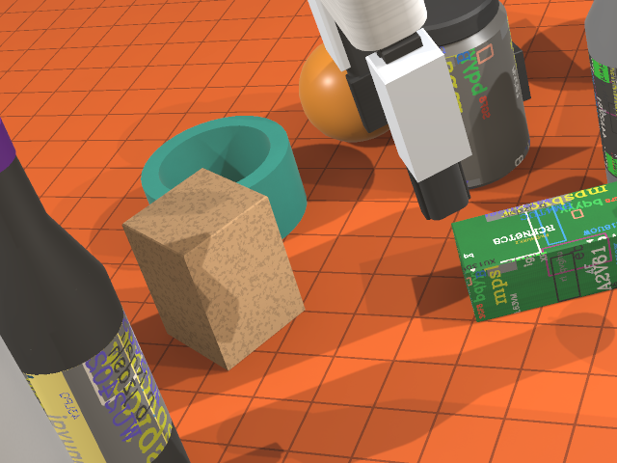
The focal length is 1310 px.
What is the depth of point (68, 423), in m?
0.622
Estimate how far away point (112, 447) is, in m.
0.633
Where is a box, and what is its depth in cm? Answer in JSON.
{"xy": [215, 266], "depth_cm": 72.1}
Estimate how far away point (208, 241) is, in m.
0.712
